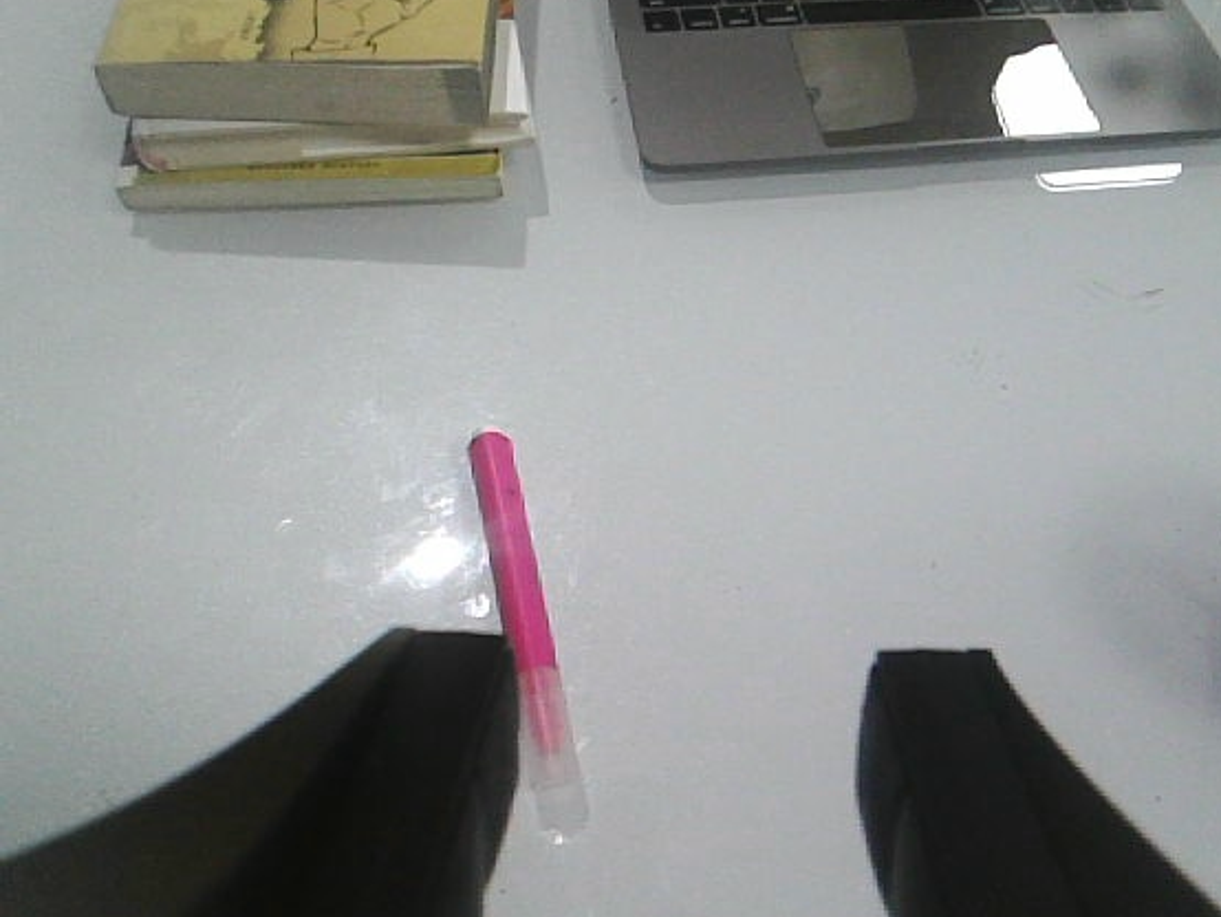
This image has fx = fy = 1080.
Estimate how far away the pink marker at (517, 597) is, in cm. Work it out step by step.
Actual size ≈ 14.1 cm
Edge pixels: (483, 431), (567, 834)
Apparent size = √((567 − 483)² + (834 − 431)²) = 412 px
Distance = focal length × actual size / apparent size = 1080 × 14.1 / 412 = 37.0 cm
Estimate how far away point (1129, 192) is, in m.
0.505
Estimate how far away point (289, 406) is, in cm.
40.5
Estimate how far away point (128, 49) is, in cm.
41.0
